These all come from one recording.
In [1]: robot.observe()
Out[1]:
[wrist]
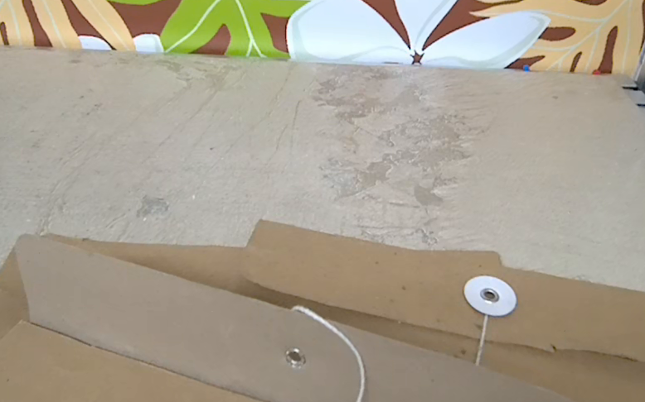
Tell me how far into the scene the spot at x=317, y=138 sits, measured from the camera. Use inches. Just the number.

14.5

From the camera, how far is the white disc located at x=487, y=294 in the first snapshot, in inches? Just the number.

10.3

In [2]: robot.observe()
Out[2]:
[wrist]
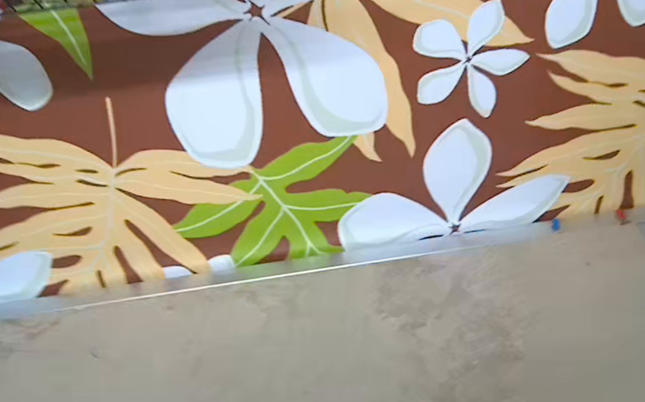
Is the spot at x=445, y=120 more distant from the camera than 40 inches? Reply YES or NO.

NO

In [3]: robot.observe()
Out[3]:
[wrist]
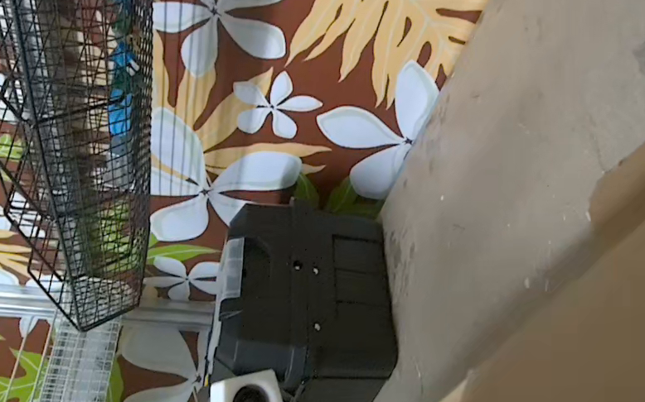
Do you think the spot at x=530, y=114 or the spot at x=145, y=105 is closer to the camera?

spot at x=530, y=114

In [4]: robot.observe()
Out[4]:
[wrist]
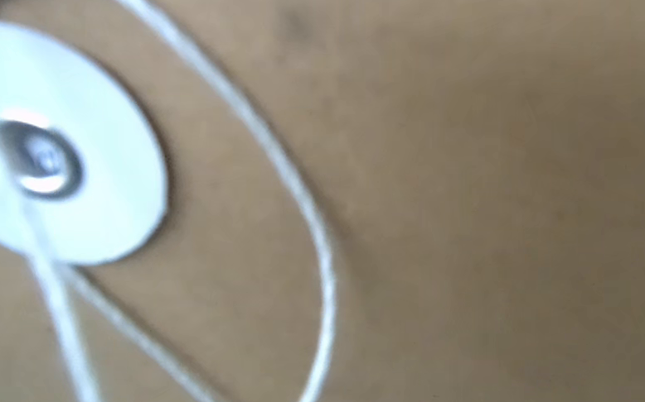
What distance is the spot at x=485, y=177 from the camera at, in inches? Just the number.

2.4

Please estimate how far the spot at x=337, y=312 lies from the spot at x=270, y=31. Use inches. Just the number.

1.4

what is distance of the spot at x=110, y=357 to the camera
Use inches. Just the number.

3.5

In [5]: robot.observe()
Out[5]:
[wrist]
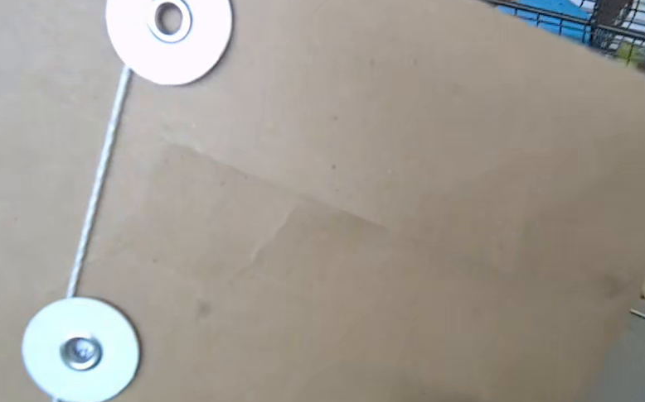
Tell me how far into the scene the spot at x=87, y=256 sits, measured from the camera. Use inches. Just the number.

5.0

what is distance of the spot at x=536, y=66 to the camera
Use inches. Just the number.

4.5

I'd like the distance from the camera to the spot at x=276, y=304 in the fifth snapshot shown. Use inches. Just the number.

5.0

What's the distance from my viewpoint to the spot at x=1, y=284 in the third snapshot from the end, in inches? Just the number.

36.1

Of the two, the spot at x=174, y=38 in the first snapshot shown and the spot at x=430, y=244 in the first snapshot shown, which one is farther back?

spot at x=174, y=38 in the first snapshot shown

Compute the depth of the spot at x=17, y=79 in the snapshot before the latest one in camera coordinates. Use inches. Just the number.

2.6

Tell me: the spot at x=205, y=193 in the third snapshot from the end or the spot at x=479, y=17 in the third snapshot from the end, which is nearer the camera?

spot at x=479, y=17 in the third snapshot from the end

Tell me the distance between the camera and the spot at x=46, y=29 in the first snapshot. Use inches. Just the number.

19.4

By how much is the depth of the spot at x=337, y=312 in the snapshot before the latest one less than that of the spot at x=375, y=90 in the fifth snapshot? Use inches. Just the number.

1.7

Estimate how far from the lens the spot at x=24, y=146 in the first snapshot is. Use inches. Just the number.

13.9

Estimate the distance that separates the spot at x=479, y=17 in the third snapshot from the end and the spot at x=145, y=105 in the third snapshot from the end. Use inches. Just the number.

12.5

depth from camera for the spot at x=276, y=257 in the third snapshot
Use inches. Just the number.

23.9

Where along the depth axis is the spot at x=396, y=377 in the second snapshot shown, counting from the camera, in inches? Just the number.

16.3

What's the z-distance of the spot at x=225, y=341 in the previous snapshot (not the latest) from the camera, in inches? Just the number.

3.2

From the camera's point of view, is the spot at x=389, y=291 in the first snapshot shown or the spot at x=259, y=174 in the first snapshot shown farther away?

spot at x=259, y=174 in the first snapshot shown

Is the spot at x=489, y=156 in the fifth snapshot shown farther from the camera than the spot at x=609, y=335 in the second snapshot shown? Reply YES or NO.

NO

